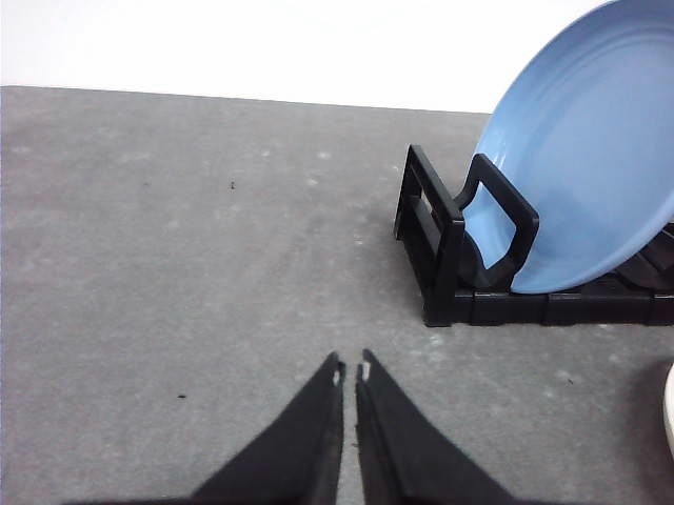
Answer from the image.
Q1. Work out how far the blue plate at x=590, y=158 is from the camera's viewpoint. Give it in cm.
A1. About 32.2 cm from the camera.

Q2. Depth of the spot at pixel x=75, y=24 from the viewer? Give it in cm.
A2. Maybe 62.1 cm.

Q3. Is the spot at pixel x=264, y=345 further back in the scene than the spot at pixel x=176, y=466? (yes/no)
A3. yes

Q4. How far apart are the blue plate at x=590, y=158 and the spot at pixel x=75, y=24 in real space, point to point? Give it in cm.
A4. I get 64.1 cm.

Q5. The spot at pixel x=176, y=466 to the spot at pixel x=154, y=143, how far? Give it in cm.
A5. Estimated: 40.2 cm.

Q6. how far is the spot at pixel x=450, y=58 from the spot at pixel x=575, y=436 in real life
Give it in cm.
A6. Just about 57.6 cm.

